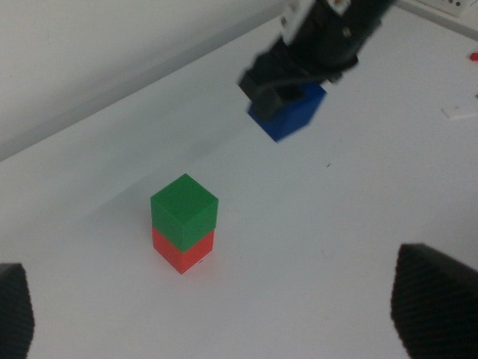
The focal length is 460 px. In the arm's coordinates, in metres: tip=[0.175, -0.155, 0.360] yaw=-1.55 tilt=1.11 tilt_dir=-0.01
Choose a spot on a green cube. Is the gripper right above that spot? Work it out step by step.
Green cube: pixel (186, 207)
Going straight down, the gripper lands: below the image
Error right in the image ~ 0.004 m
Error up in the image ~ 0.218 m
Image right, in the arm's axes = (cos(yaw), sin(yaw)) = (cos(-1.55), sin(-1.55)) = (0.021, -1.000)
Image up, in the arm's axes = (-sin(yaw), cos(yaw)) = (1.000, 0.021)
Move = error right * image right + error up * image up = 0.004 * (0.021, -1.000) + 0.218 * (1.000, 0.021) = (0.218, 0.001) m
Goal = tip + move = (0.175, -0.155) + (0.218, 0.001) = (0.393, -0.154) m
Distance to move = sqrt(0.218**2 + 0.001**2) = 0.218 m
Lined up (within 0.02 m)? 0.218 >= 0.02, so no
